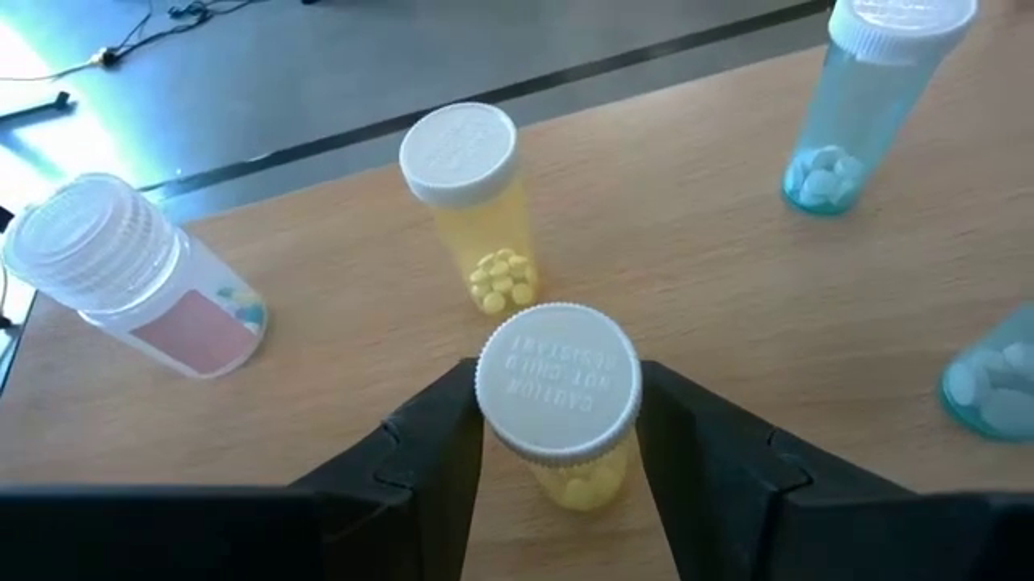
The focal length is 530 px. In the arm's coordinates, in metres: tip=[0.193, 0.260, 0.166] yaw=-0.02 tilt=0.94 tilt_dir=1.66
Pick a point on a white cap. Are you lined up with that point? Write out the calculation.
White cap: pixel (558, 376)
Where the gripper would land, going straight down: (568, 385)
Offset right in the image: about 0.000 m
Offset up in the image: about -0.008 m
Image right, in the arm's axes = (cos(yaw), sin(yaw)) = (cos(-0.02), sin(-0.02)) = (1.000, -0.020)
Image up, in the arm's axes = (-sin(yaw), cos(yaw)) = (0.020, 1.000)
Move = offset right * image right + offset up * image up = 0.000 * (1.000, -0.020) + (-0.008) * (0.020, 1.000) = (0.000, -0.008) m
Goal = tip + move = (0.193, 0.260) + (0.000, -0.008) = (0.193, 0.252) m
Distance to move = sqrt(0.000^2 + (-0.008)^2) = 0.008 m
Lined up (within 0.02 m)? 0.008 < 0.02, so yes
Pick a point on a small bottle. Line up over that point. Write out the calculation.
Small bottle: pixel (458, 154)
Where the gripper would land, going straight down: (568, 385)
Offset right in the image: about -0.019 m
Offset up in the image: about 0.044 m
Image right, in the arm's axes = (cos(yaw), sin(yaw)) = (cos(-0.02), sin(-0.02)) = (1.000, -0.020)
Image up, in the arm's axes = (-sin(yaw), cos(yaw)) = (0.020, 1.000)
Move = offset right * image right + offset up * image up = -0.019 * (1.000, -0.020) + 0.044 * (0.020, 1.000) = (-0.018, 0.044) m
Goal = tip + move = (0.193, 0.260) + (-0.018, 0.044) = (0.175, 0.304) m
Distance to move = sqrt((-0.018)^2 + 0.044^2) = 0.048 m
Lined up before the move (within 0.02 m)? 0.048 >= 0.02, so no
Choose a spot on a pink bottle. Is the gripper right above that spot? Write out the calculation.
Pink bottle: pixel (94, 247)
Where the gripper would land, going straight down: (568, 385)
Offset right in the image: about -0.110 m
Offset up in the image: about 0.035 m
Image right, in the arm's axes = (cos(yaw), sin(yaw)) = (cos(-0.02), sin(-0.02)) = (1.000, -0.020)
Image up, in the arm's axes = (-sin(yaw), cos(yaw)) = (0.020, 1.000)
Move = offset right * image right + offset up * image up = -0.110 * (1.000, -0.020) + 0.035 * (0.020, 1.000) = (-0.109, 0.037) m
Goal = tip + move = (0.193, 0.260) + (-0.109, 0.037) = (0.084, 0.297) m
Distance to move = sqrt((-0.109)^2 + 0.037^2) = 0.115 m
Lined up (within 0.02 m)? 0.115 >= 0.02, so no
